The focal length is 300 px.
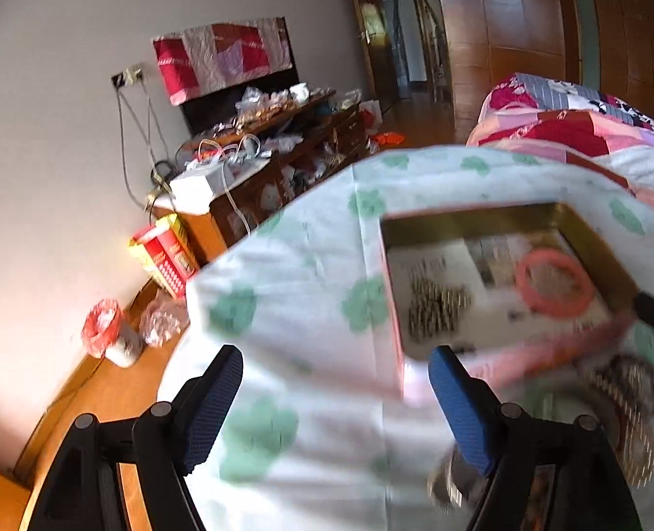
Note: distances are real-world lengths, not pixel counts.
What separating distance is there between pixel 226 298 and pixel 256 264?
5.1cm

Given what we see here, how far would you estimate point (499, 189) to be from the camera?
0.330 metres

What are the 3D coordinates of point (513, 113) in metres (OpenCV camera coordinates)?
(0.644, -0.535, 0.776)

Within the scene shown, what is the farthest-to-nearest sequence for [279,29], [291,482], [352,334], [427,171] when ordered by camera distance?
[279,29]
[427,171]
[352,334]
[291,482]

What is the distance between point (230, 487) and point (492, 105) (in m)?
1.660

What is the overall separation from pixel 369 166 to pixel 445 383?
38.4 centimetres

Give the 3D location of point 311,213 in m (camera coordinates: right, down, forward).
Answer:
(-0.018, -0.063, 0.356)

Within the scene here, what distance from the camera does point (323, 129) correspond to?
157.5 cm

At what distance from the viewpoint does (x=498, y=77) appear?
2.091m

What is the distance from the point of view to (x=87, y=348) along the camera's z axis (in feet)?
2.713

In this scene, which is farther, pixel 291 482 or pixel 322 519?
pixel 291 482

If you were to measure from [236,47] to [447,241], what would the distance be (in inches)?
61.85

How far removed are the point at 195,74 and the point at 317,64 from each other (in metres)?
1.294

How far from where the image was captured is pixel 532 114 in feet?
2.254

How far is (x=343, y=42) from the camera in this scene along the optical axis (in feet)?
7.194

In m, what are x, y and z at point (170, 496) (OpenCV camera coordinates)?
(-0.033, 0.047, 0.040)

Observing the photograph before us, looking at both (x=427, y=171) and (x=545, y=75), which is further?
(x=545, y=75)

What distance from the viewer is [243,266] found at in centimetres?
29.9

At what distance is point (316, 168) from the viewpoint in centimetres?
165.6

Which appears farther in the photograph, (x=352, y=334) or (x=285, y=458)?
(x=352, y=334)

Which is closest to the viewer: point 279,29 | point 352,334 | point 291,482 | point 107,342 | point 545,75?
point 291,482

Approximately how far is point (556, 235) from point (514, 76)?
176.7 cm

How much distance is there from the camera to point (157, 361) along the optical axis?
1.007 m
